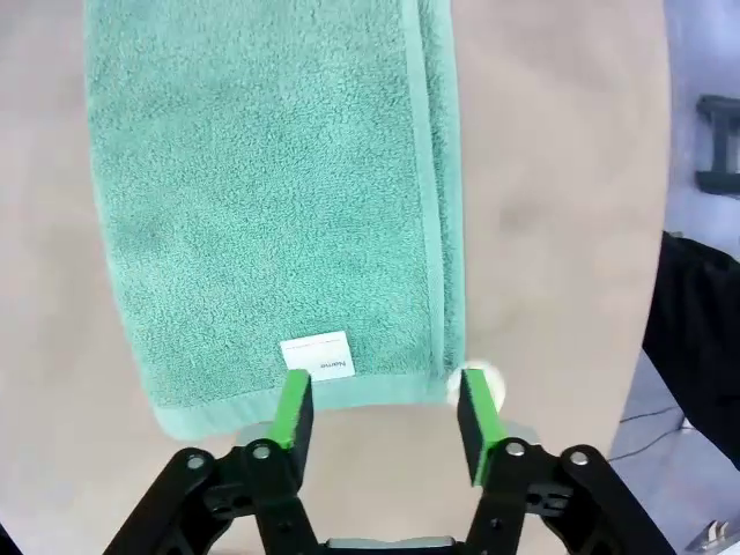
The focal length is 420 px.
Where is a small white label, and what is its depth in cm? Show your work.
Position in the image: (315, 355)
Endpoints: (287, 364), (350, 352)
Size in pixels = sqrt((350 - 287)^2 + (364 - 352)^2) = 64 px
Real size: about 3.5 cm
Distance = focal length * real size / size in pixels = 420 * 3.5 / 64 = 23.0 cm
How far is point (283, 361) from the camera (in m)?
0.220
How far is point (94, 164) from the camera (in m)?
0.182
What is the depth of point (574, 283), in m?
0.215
